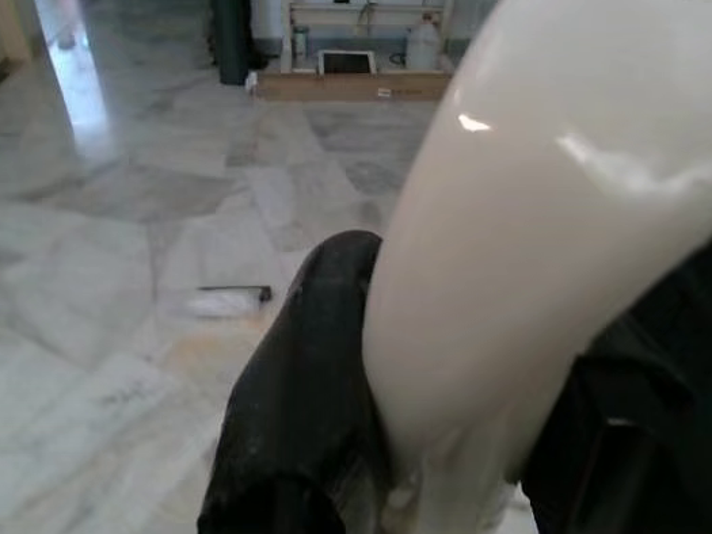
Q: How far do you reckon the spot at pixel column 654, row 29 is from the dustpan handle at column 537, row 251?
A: 2.9 cm
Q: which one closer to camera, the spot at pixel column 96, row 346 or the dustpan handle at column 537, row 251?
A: the dustpan handle at column 537, row 251
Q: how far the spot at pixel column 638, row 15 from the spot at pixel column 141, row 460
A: 97.5 cm
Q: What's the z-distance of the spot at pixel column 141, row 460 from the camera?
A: 89.3 cm
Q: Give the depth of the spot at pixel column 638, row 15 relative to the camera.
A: 6.5 cm
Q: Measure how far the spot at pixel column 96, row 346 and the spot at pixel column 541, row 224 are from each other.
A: 114.7 cm
